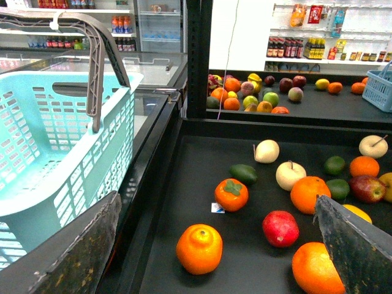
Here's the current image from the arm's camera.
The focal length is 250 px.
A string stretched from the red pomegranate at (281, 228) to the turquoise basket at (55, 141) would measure 52.9 cm.
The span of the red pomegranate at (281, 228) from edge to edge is 7.3 cm.
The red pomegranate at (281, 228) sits 51.4 cm from the camera.
